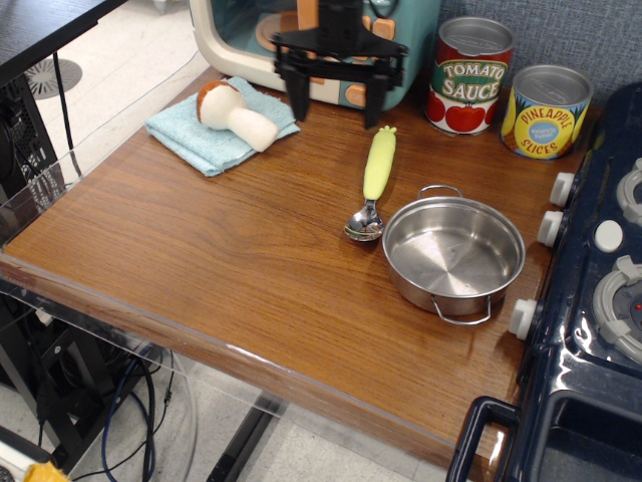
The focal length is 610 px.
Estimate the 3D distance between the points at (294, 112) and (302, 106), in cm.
0.9
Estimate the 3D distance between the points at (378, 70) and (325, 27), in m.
0.052
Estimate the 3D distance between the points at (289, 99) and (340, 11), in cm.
8.6
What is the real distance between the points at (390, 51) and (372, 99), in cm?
3.9
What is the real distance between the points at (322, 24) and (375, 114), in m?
0.082
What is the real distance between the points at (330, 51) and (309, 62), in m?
0.028
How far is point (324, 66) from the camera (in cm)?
46.6
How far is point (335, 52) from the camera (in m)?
0.446
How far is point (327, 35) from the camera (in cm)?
43.8
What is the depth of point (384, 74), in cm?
45.3
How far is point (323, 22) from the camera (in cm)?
43.1
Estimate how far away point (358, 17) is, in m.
0.438
